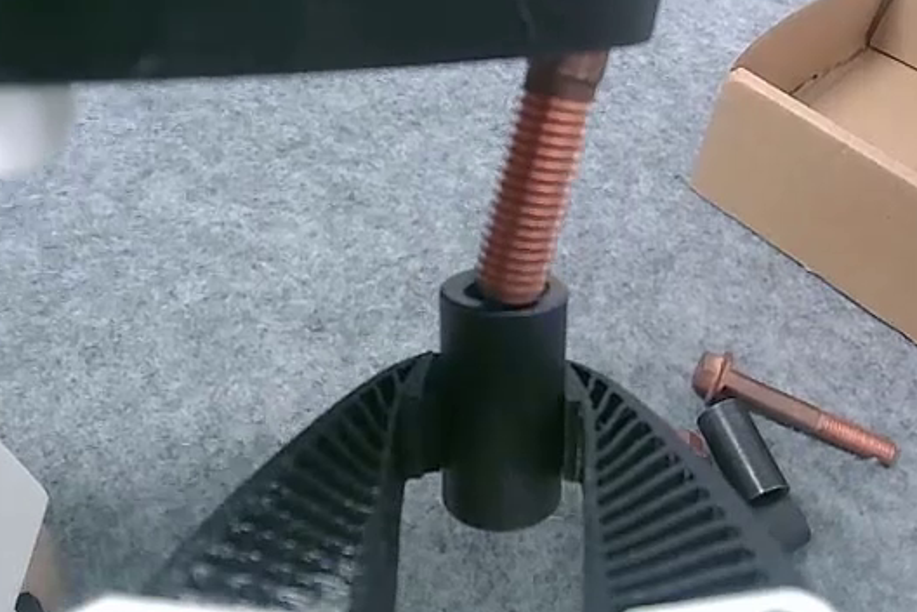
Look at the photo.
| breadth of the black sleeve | 2.2 centimetres |
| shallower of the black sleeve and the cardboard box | the black sleeve |
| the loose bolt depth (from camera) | 28.3 centimetres |
